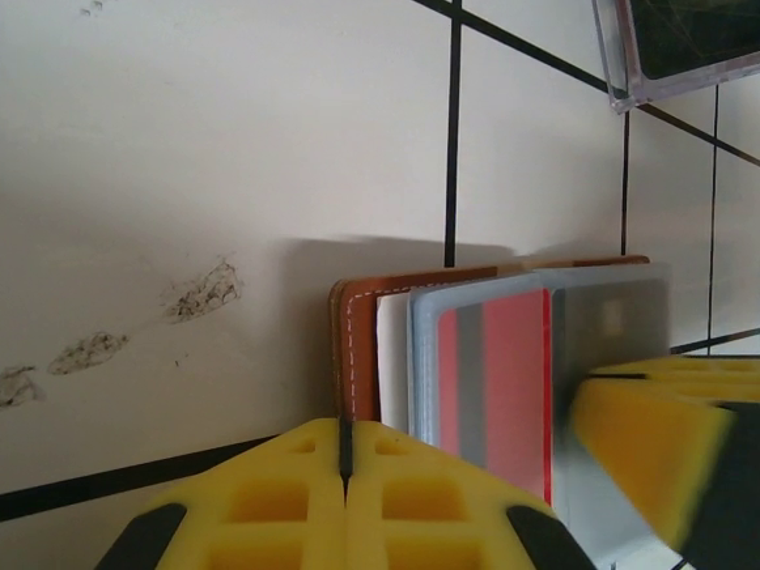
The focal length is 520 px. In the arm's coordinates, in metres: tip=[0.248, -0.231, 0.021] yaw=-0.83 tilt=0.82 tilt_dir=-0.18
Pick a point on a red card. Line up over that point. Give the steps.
Red card: at (505, 381)
Spot straight below the gripper: (301, 428)
Gap right in the image: about 0.045 m
Gap up in the image: about 0.006 m
Image right, in the arm's axes = (cos(yaw), sin(yaw)) = (cos(-0.83), sin(-0.83)) = (0.675, -0.738)
Image up, in the arm's axes = (-sin(yaw), cos(yaw)) = (0.738, 0.675)
Move = gap right * image right + gap up * image up = 0.045 * (0.675, -0.738) + 0.006 * (0.738, 0.675) = (0.035, -0.029) m
Goal = tip + move = (0.248, -0.231) + (0.035, -0.029) = (0.283, -0.260) m
Length of the move = sqrt(0.035^2 + (-0.029)^2) = 0.045 m
Lined up to begin with (within 0.02 m)? 0.045 >= 0.02, so no
